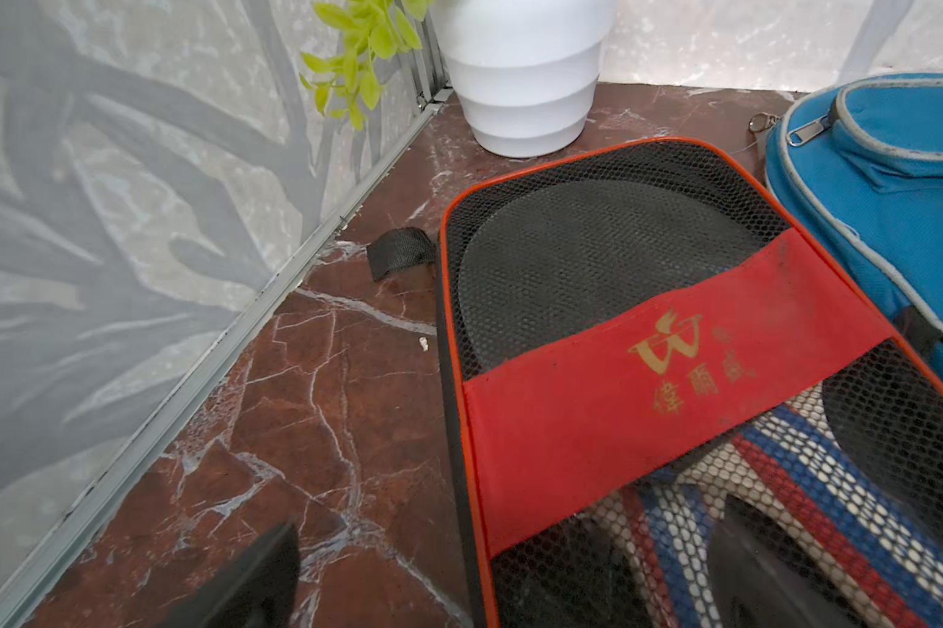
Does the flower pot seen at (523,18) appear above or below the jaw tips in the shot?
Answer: Above.
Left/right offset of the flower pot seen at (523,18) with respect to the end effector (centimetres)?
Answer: 1.2 centimetres to the right.
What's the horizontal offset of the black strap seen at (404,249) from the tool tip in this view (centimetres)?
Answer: 5.5 centimetres to the left.
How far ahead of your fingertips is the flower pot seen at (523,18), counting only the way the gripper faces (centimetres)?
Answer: 20.8 centimetres.
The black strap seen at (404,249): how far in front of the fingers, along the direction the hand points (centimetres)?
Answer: 16.1 centimetres.
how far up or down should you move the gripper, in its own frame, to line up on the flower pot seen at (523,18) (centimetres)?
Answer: 12.2 centimetres up.
